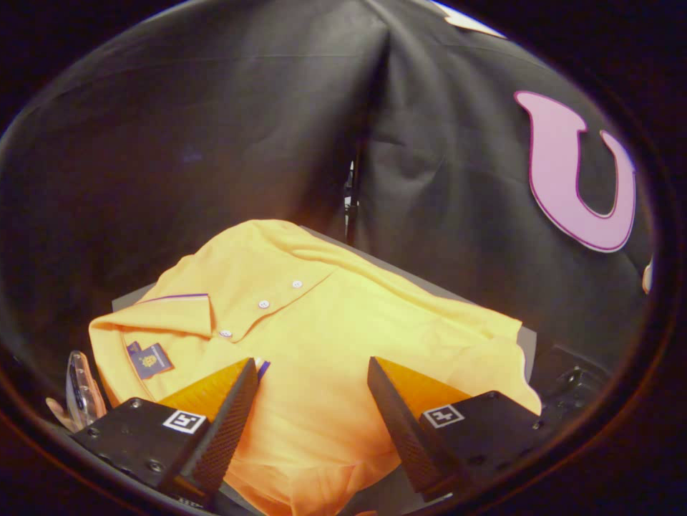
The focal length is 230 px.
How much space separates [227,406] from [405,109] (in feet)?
1.939

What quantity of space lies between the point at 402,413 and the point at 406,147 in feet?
1.745

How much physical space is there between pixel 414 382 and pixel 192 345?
0.529 feet

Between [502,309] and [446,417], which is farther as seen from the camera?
[502,309]

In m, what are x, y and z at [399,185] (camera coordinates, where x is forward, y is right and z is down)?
(0.514, 0.134, -0.193)

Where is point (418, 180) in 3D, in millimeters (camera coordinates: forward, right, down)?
(479, 170, -197)

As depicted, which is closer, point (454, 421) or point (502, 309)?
point (454, 421)

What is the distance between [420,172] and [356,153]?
18.1cm

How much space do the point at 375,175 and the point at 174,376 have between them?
57.6 centimetres

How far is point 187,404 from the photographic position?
65 millimetres

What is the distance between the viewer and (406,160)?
47.1 centimetres

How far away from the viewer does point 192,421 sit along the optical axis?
50 mm

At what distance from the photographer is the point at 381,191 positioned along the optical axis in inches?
21.77

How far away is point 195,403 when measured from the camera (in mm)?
67

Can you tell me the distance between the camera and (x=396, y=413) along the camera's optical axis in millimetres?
83

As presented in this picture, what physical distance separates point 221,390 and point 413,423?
8.9 centimetres

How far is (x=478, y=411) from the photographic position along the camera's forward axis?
0.194 feet

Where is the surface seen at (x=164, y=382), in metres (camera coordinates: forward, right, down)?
(0.105, -0.123, 0.100)

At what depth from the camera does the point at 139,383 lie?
9.3 cm

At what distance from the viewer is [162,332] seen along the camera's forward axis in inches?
5.80

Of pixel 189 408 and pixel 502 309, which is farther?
pixel 502 309
